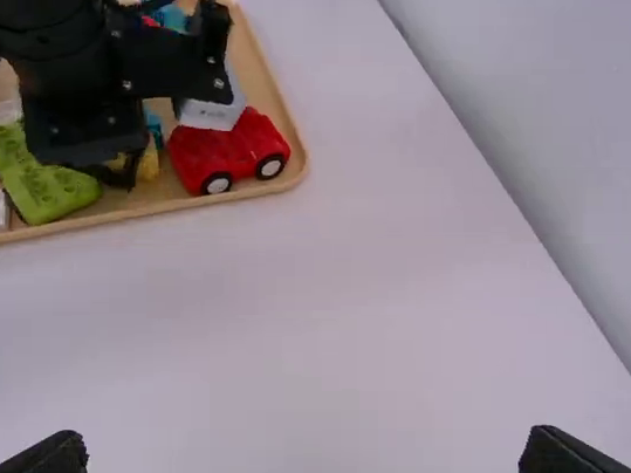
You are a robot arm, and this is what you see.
Which side of the fingers is the red car at (228, 152) on, and how far over? 62mm left
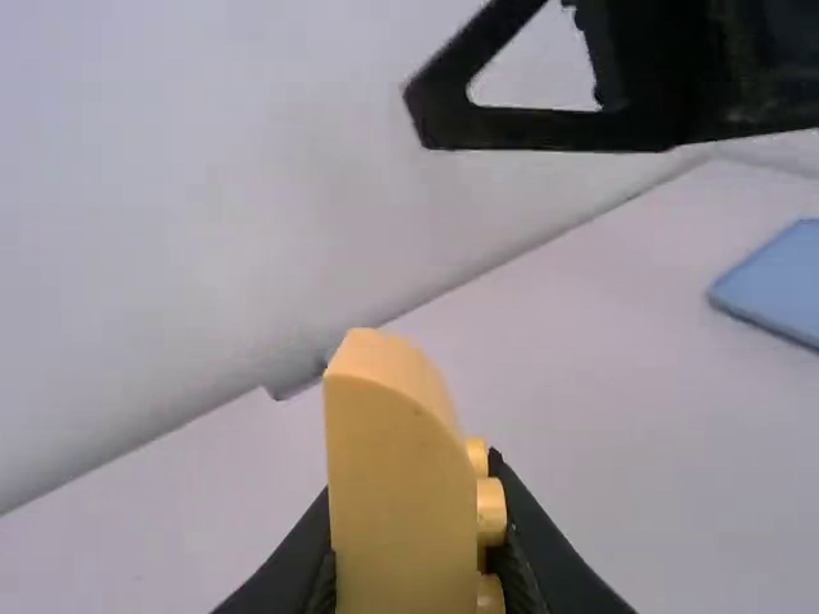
Which side of the fingers is the small yellow block at (390, 475) on, and how far over? 4mm left
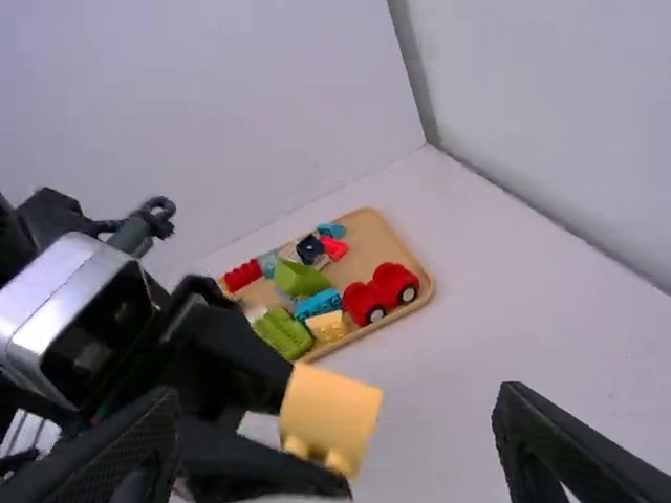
Which side of the fingers is the blue block at (317, 304) on, and how far over? 28mm left
